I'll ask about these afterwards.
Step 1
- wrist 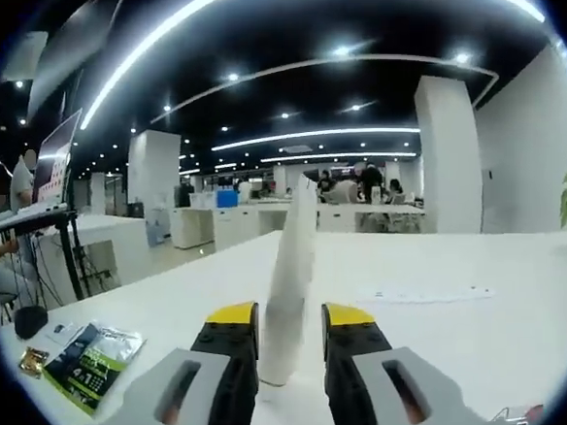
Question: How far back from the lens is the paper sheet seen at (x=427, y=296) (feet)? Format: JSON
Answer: {"result_ft": 0.9}

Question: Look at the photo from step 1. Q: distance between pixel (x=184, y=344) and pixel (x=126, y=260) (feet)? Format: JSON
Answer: {"result_ft": 5.7}

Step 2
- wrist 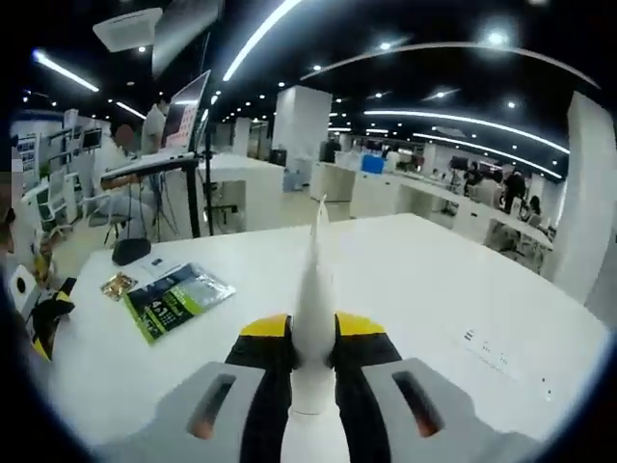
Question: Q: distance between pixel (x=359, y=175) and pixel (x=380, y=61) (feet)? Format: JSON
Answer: {"result_ft": 6.9}

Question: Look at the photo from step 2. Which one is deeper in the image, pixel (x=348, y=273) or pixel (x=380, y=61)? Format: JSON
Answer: {"result": "pixel (x=380, y=61)"}

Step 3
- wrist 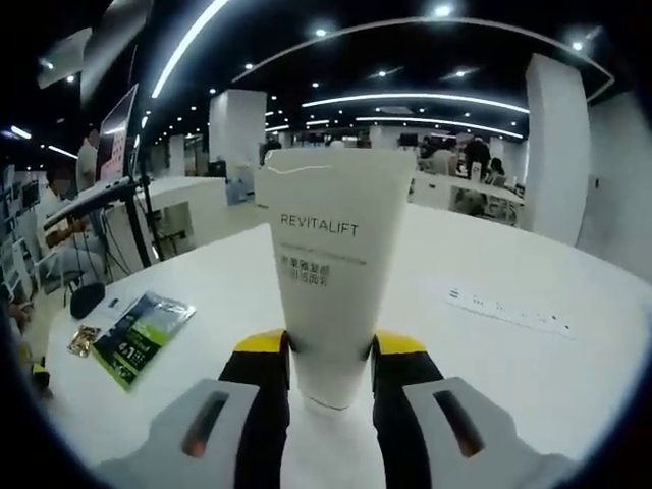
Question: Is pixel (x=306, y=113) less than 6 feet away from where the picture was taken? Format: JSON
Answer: {"result": false}

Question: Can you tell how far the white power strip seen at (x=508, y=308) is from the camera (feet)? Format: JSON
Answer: {"result_ft": 0.8}

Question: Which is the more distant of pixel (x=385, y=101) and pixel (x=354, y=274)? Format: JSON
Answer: {"result": "pixel (x=385, y=101)"}

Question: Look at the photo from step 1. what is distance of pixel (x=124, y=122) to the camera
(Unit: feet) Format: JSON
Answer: {"result_ft": 10.6}

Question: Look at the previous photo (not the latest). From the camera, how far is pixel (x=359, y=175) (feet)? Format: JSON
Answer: {"result_ft": 9.0}

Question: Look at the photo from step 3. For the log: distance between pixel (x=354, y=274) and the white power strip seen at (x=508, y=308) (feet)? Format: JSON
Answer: {"result_ft": 1.1}

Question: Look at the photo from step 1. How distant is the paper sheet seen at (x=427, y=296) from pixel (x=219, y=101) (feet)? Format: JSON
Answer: {"result_ft": 13.2}

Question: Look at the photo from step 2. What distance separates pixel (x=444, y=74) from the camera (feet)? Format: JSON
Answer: {"result_ft": 6.8}

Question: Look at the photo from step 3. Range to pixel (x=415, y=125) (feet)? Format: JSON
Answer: {"result_ft": 13.9}

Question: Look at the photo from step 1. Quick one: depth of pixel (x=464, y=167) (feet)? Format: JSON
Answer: {"result_ft": 5.5}

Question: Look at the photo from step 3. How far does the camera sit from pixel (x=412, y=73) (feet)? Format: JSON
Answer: {"result_ft": 9.3}

